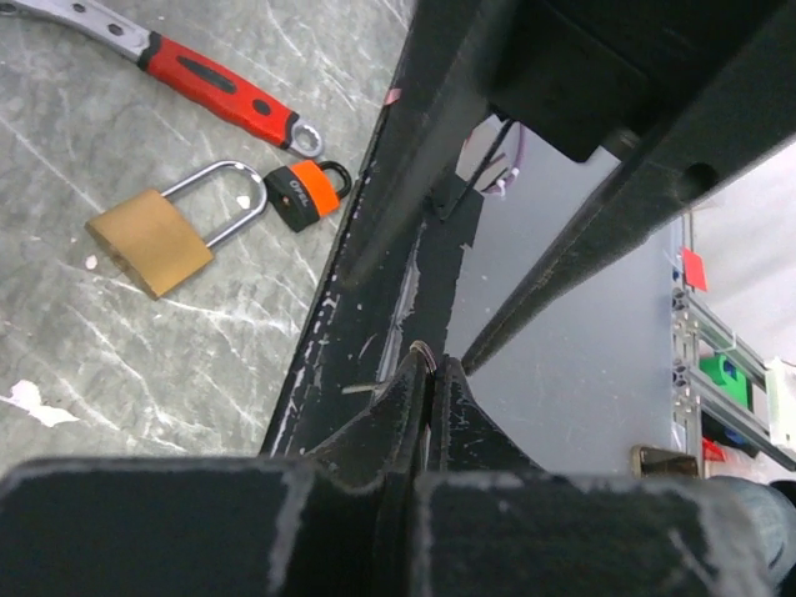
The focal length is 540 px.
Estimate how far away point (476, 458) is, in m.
0.079
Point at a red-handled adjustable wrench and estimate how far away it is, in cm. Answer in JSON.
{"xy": [211, 86], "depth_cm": 37.2}
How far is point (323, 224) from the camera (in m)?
0.423
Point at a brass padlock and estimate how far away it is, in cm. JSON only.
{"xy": [141, 231], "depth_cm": 31.6}
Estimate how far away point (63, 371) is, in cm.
28.8
